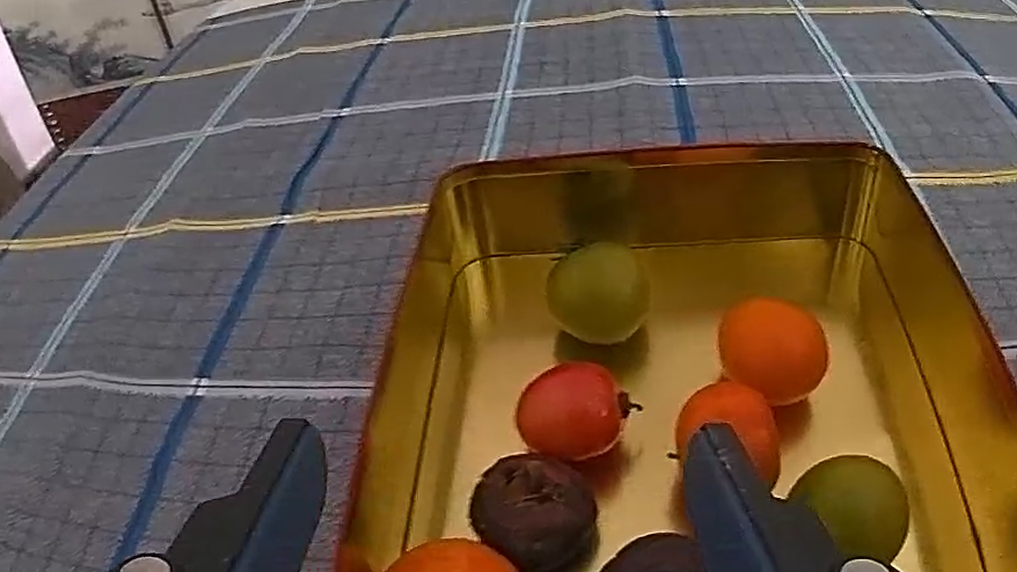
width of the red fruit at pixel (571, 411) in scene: 33 millimetres.
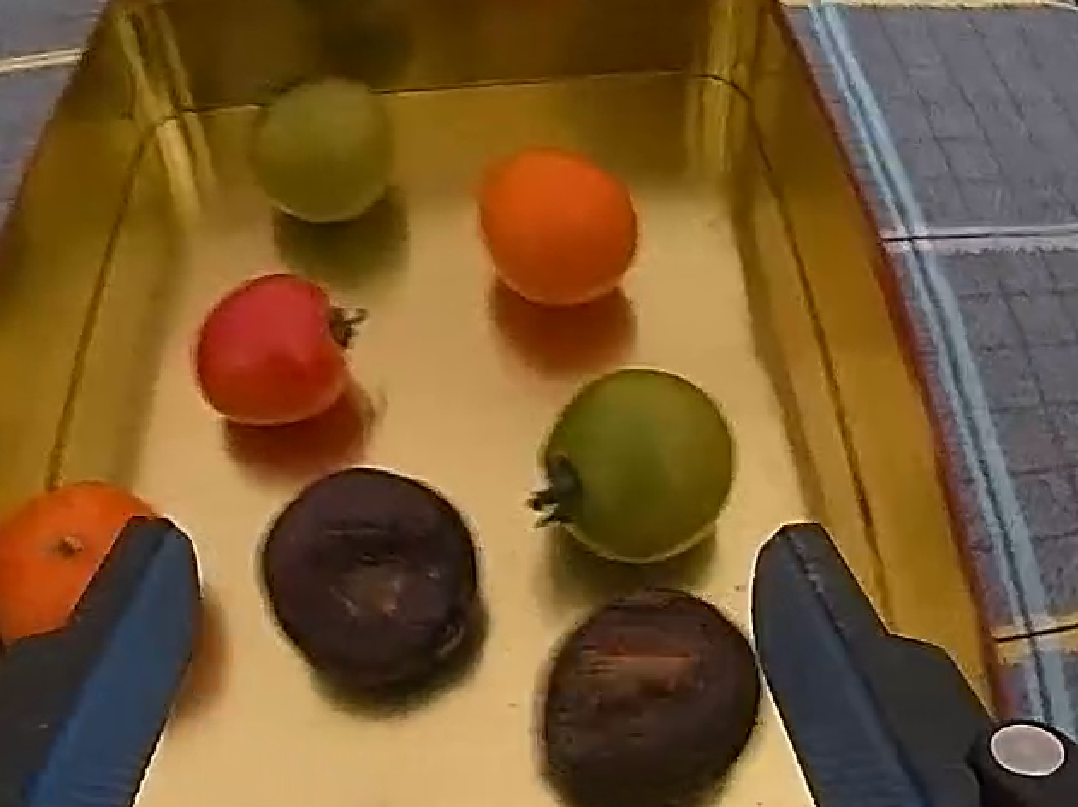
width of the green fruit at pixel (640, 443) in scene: 35 millimetres.
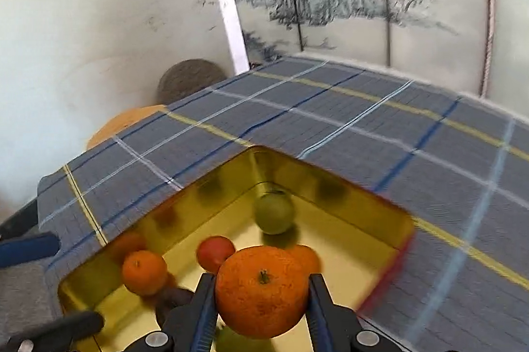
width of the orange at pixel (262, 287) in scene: 34 millimetres.
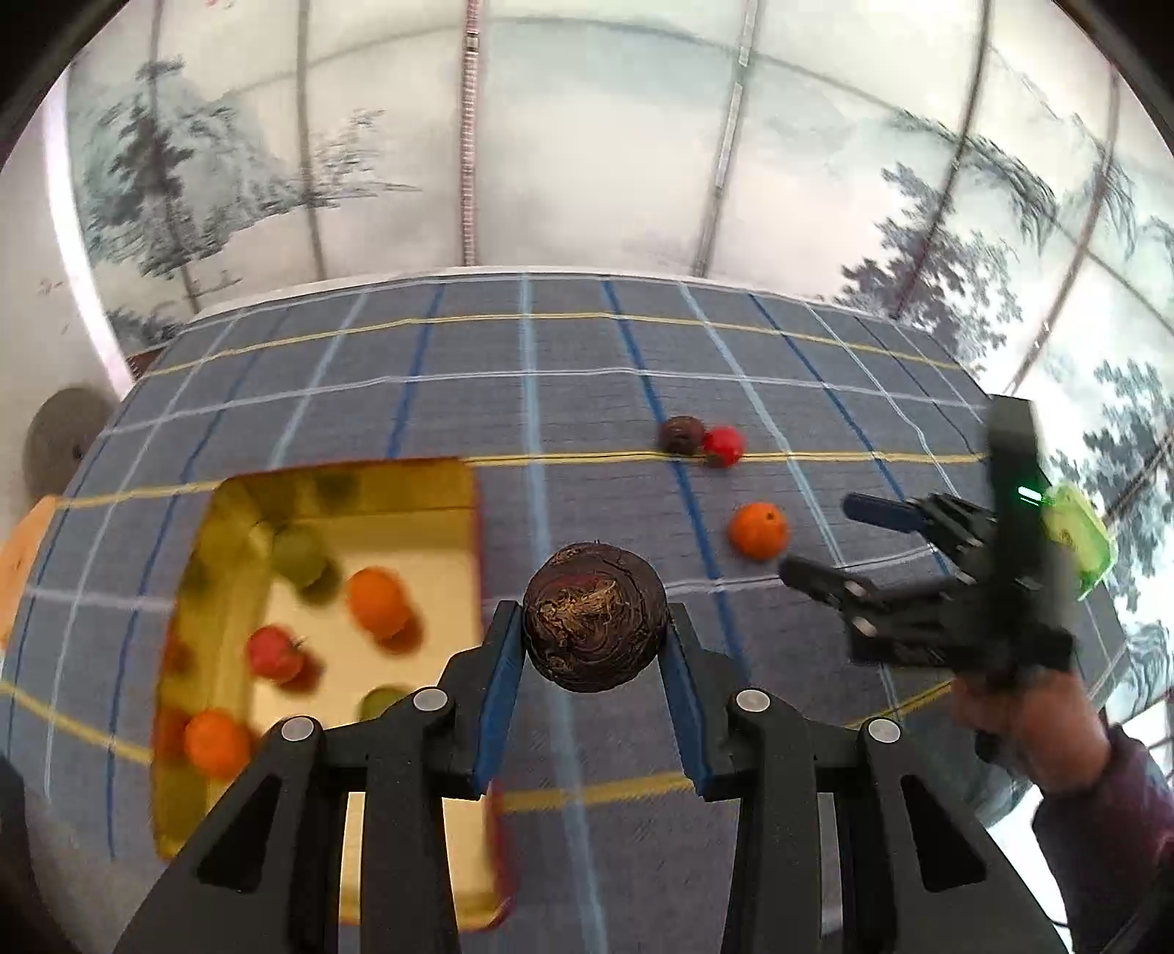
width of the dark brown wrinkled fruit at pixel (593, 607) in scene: 36 millimetres.
